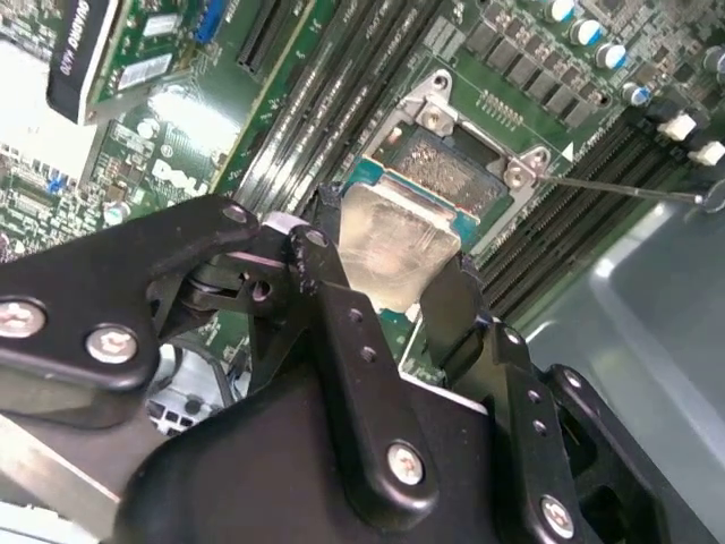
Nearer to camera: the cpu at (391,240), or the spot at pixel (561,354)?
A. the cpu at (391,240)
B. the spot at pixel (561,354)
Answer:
A
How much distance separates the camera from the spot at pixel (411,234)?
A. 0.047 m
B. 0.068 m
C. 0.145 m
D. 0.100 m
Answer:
C
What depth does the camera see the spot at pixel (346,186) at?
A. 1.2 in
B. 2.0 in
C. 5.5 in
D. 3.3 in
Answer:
C
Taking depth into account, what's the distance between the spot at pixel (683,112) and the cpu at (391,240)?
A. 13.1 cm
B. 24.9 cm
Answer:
A
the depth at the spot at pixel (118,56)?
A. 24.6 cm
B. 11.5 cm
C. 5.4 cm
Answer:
B
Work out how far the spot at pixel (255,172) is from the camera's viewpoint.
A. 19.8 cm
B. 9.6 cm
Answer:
A
